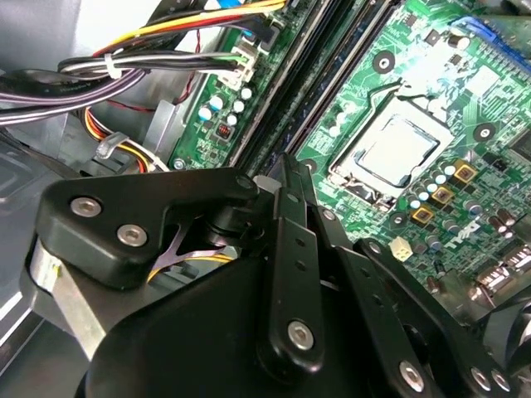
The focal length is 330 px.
Prompt: Does the width of the processor socket located at (399, 143) exceed 13 centimeters? Reply YES or NO.
Response: NO

Prompt: Tell me the distance from the viewpoint to the processor socket located at (399, 143). Answer in centimeters. Roughly is fine.
Response: 20 centimeters

